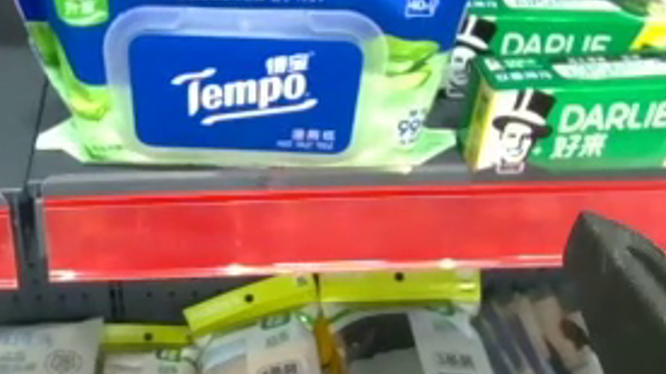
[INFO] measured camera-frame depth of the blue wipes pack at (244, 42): 0.322 m
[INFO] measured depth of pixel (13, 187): 0.352 m
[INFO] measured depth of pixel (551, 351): 0.848 m
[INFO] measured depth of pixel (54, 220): 0.345 m
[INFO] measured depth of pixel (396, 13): 0.326 m
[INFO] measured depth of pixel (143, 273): 0.360 m
